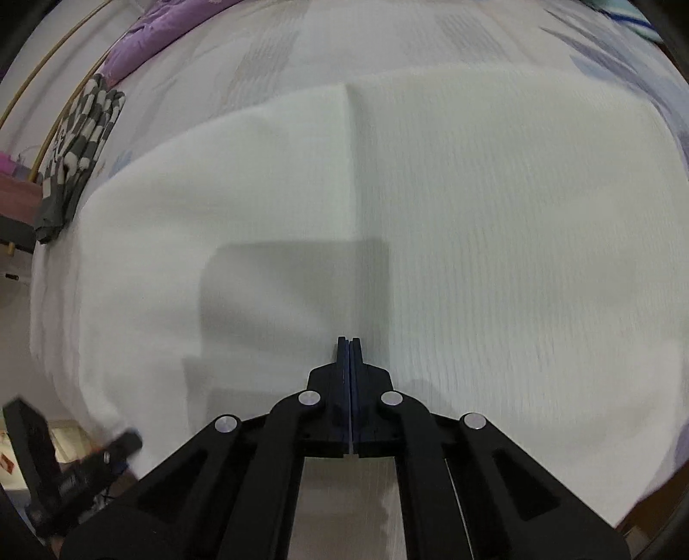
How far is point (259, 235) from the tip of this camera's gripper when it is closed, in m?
0.078

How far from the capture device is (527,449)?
8.6cm

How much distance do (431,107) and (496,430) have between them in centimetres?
16.6

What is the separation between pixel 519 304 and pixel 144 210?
0.840 feet

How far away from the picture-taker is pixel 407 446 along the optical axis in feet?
0.192

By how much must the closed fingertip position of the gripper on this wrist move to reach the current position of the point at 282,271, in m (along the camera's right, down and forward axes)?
(-0.033, -0.041, 0.003)

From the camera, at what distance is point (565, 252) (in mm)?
99

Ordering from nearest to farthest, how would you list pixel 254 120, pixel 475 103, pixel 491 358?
1. pixel 491 358
2. pixel 475 103
3. pixel 254 120

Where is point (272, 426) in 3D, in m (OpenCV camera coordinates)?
(-0.020, 0.041, 0.065)

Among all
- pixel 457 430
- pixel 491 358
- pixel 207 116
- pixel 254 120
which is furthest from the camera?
pixel 207 116

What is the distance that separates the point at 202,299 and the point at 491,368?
0.508ft

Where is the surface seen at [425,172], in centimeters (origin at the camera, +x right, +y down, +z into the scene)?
(4.1, -5.6, 12.5)

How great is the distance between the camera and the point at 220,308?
0.442 ft

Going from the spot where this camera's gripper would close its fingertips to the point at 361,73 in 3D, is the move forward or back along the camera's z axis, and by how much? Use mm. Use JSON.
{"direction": "forward", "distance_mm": 23}

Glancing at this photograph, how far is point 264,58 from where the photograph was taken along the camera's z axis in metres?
0.198

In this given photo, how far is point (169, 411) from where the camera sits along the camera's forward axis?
132 mm

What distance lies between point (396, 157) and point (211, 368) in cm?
15.5

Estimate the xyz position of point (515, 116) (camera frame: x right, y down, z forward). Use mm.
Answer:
(105, -101, 116)

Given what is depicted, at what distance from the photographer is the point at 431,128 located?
0.129 metres

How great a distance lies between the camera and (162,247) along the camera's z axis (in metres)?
0.152

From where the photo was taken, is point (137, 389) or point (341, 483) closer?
point (341, 483)

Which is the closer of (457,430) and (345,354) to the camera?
(457,430)

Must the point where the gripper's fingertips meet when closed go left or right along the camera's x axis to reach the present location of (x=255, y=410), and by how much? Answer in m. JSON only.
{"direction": "left", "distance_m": 0.048}

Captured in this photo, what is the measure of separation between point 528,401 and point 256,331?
0.453 feet

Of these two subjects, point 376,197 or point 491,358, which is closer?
point 491,358

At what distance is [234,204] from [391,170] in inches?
3.62

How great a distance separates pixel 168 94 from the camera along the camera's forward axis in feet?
0.835
